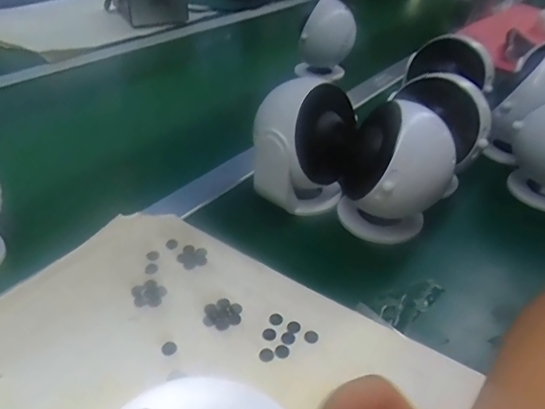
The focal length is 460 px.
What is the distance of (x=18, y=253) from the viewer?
3.500 ft

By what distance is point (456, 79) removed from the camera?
464mm

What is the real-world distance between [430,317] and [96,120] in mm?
1571

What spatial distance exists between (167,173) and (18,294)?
5.343 ft

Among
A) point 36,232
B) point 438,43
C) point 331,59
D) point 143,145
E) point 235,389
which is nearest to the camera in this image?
point 235,389

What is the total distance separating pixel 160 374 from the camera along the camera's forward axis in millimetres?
317

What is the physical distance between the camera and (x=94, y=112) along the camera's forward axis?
5.462 ft

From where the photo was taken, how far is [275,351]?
33.5cm

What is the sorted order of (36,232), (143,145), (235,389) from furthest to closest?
(143,145)
(36,232)
(235,389)

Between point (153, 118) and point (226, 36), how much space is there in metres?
0.430

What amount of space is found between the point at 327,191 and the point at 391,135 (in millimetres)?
103

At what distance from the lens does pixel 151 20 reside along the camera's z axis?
3.395 ft

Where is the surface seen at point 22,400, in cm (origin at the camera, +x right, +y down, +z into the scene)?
(-15.9, 12.4, 29.8)

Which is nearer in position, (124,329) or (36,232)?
(124,329)

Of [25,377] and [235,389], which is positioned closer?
[235,389]

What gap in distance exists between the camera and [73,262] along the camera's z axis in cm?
39.7

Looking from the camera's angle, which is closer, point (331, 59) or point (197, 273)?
point (197, 273)

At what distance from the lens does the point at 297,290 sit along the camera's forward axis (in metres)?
0.382

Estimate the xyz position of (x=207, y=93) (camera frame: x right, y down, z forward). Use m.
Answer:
(-0.269, -0.455, 1.915)

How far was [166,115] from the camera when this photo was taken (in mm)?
1892

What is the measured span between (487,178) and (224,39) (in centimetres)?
143.7

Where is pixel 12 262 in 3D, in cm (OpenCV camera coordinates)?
(-57.7, 12.9, 104.6)

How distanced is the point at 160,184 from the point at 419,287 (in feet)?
5.504
